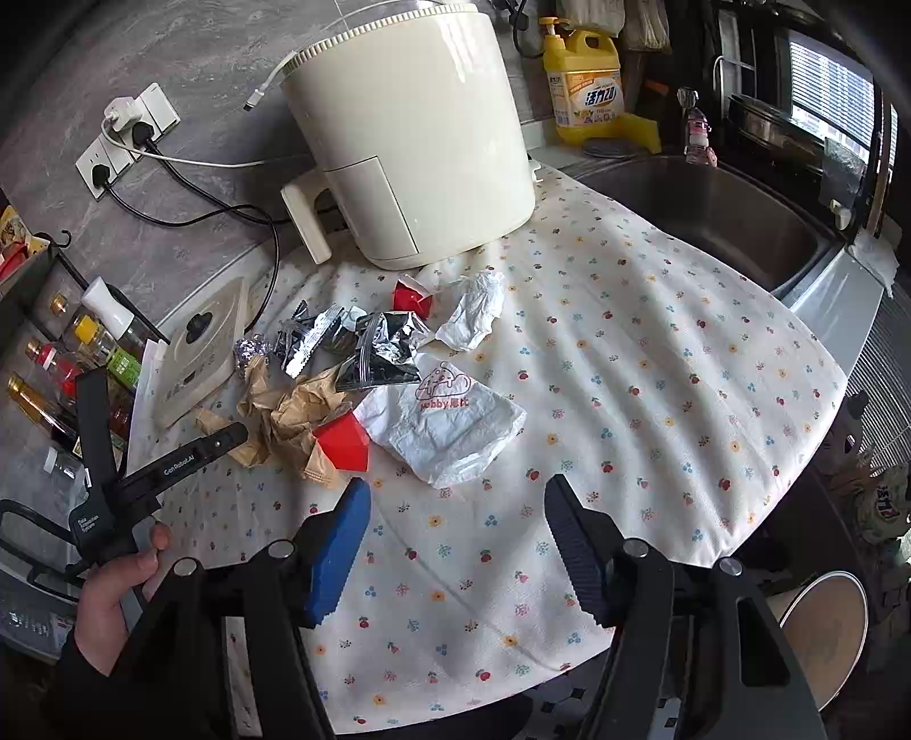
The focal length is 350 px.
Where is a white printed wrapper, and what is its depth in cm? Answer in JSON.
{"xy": [450, 422], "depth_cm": 23.4}
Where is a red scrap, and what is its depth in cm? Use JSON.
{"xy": [342, 447], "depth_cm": 22.7}
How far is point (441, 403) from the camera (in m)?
0.241
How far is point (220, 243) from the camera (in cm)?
42.0
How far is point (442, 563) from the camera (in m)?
0.189
